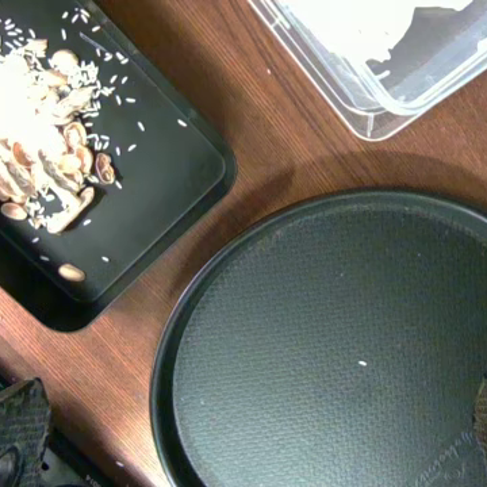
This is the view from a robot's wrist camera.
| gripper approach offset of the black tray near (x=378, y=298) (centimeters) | 23.8 |
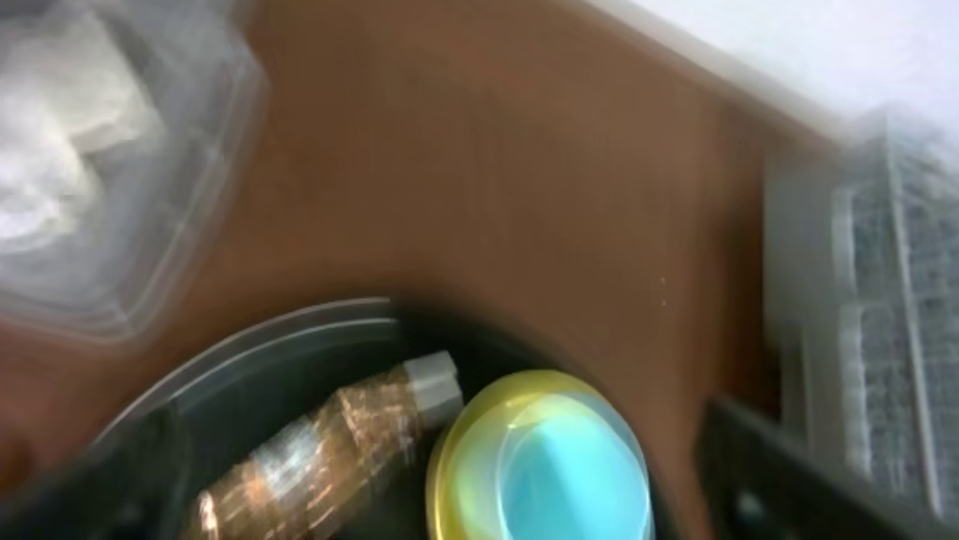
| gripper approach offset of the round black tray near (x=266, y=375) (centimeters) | 15.9 |
